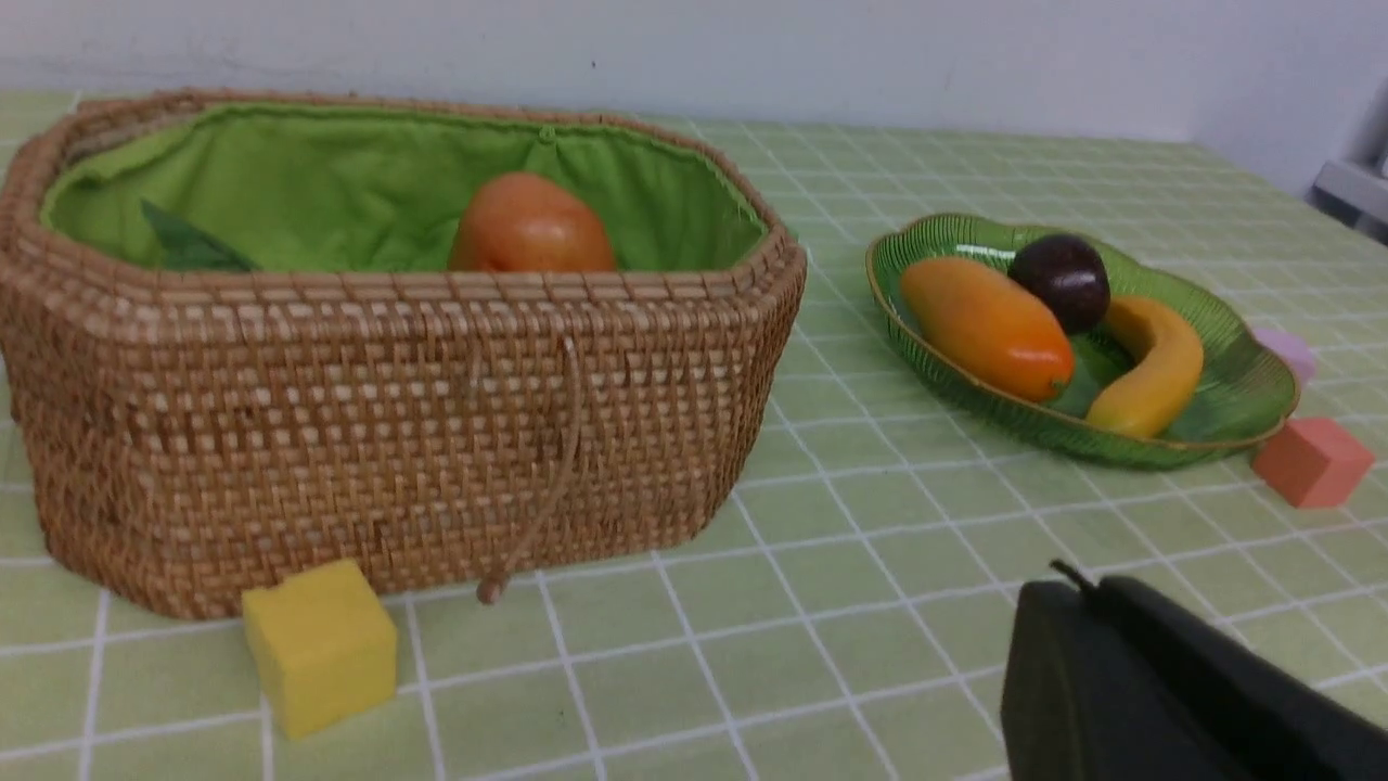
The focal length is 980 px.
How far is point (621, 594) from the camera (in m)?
0.375
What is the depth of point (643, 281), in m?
0.322
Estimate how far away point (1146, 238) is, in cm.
81.8
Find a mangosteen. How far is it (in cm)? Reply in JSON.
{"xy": [1057, 264], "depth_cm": 57.7}
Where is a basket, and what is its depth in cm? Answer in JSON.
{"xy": [416, 419], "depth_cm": 30.3}
